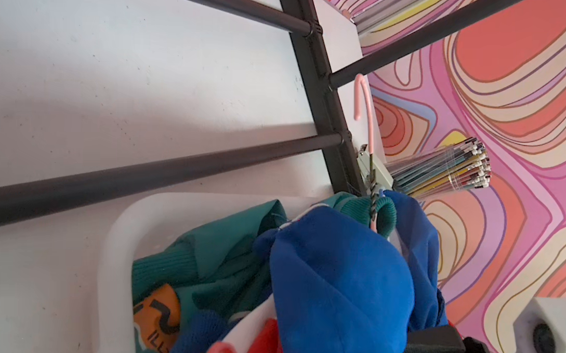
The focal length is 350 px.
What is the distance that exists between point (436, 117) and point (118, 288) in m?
0.750

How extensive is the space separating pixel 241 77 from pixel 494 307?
25.73 inches

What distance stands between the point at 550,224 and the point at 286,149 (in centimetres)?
55.3

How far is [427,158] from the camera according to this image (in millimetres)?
628

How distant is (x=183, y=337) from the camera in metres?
0.160

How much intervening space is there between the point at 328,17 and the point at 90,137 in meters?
0.546

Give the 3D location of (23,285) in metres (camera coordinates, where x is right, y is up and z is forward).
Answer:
(-0.152, -0.060, 0.200)

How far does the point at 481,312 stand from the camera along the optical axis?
700mm

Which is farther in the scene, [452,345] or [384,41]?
[384,41]

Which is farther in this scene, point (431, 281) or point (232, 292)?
point (431, 281)

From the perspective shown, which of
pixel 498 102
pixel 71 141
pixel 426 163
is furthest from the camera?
pixel 498 102

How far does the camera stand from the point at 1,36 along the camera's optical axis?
22.6 centimetres

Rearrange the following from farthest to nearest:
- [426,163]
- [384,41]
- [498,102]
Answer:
[384,41] → [498,102] → [426,163]

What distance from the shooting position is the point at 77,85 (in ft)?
0.842

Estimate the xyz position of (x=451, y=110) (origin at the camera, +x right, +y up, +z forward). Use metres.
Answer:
(0.353, 0.126, 0.740)

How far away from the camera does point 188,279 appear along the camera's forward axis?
187 mm

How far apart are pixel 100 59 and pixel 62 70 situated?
0.105 ft

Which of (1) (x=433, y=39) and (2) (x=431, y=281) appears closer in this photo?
(2) (x=431, y=281)

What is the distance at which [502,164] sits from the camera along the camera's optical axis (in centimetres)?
68.4

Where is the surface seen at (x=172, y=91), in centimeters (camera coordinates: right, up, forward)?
(-10.1, 7.2, 32.8)

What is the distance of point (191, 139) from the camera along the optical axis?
0.331m

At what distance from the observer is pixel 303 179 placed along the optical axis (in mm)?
474

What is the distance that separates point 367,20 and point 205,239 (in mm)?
782
